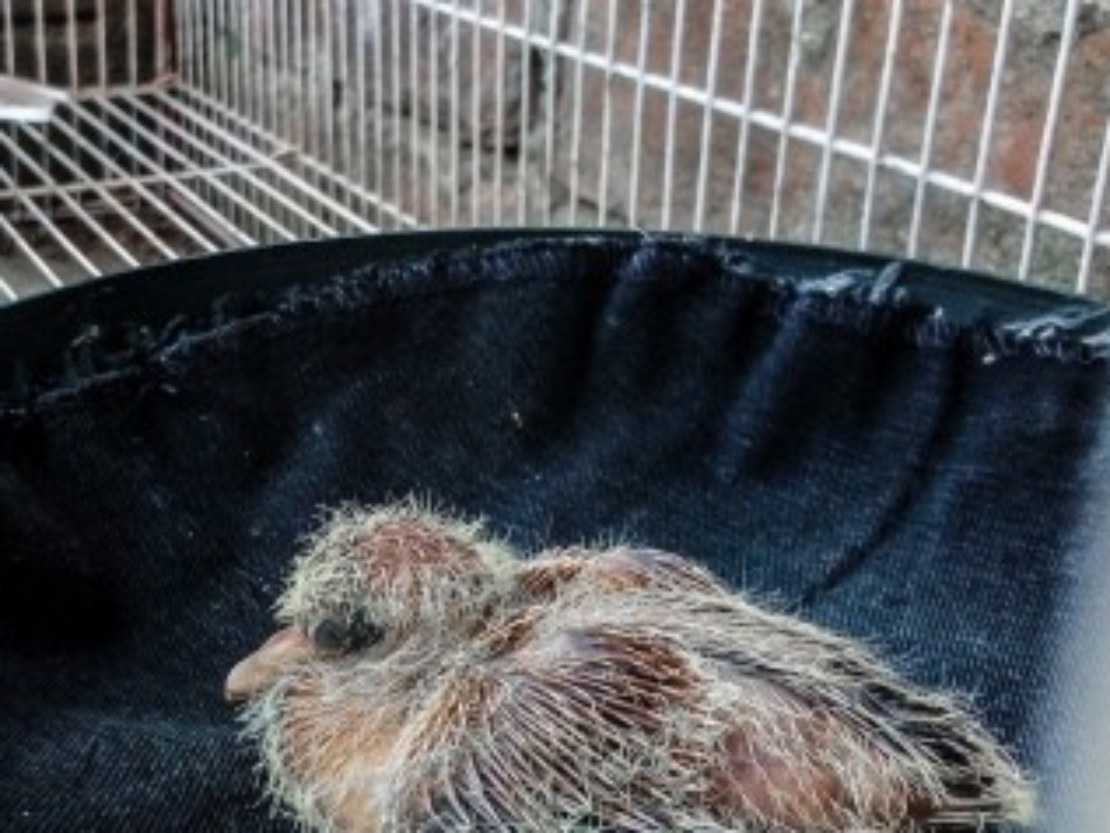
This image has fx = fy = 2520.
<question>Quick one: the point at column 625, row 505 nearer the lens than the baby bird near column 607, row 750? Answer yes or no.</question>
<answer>No</answer>
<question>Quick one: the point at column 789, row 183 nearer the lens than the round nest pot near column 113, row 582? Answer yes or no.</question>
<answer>No</answer>
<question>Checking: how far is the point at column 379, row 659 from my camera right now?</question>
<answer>29.8 centimeters</answer>
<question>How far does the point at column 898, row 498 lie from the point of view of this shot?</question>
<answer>34.7 centimeters</answer>
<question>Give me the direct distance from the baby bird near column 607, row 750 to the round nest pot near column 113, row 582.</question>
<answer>8.0 centimeters</answer>
